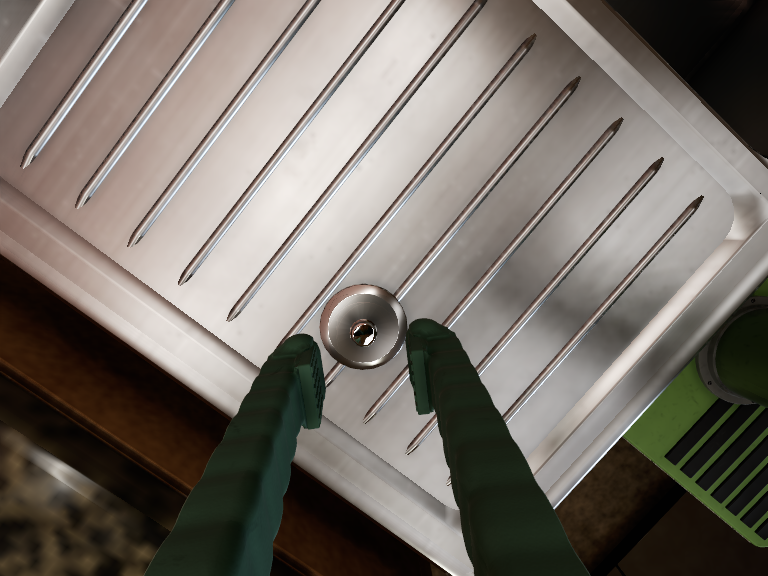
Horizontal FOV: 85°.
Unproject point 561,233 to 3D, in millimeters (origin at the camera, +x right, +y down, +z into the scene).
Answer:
(138, -42, 324)

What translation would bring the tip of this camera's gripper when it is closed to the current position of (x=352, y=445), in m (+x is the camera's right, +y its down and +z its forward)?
(-0.015, 0.086, 0.108)

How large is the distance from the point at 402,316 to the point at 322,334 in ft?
0.21

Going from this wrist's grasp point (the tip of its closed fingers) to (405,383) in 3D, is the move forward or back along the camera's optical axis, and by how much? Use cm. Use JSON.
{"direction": "forward", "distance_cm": 10.6}

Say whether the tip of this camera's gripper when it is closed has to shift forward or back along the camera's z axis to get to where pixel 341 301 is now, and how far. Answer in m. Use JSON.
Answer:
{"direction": "forward", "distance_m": 0.085}

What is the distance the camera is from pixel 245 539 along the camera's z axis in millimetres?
96

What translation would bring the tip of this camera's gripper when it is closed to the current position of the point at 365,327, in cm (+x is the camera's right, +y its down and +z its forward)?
(-0.3, -1.4, 6.9)

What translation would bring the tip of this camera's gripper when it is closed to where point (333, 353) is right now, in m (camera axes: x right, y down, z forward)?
(-0.029, 0.008, 0.092)

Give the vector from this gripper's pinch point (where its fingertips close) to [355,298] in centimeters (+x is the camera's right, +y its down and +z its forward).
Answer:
(-1.1, -3.4, 8.5)

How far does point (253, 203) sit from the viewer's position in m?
0.31

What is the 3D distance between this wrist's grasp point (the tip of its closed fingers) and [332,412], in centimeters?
12.6

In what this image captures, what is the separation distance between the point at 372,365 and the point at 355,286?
6.3 cm

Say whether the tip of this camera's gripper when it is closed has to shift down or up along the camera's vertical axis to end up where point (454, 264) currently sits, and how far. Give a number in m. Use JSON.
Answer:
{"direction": "up", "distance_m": 0.061}

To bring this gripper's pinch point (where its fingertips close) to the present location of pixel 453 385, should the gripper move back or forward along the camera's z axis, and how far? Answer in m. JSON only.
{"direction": "back", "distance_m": 0.073}

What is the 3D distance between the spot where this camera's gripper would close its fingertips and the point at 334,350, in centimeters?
9.5

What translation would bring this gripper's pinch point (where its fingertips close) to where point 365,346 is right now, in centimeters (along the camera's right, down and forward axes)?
(-0.3, 0.0, 7.2)

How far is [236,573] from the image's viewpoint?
8.6 centimetres

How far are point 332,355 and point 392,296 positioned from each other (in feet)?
0.21

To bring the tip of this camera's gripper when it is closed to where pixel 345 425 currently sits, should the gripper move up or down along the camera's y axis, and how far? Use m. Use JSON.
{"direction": "down", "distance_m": 0.069}

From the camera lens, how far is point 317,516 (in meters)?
0.35
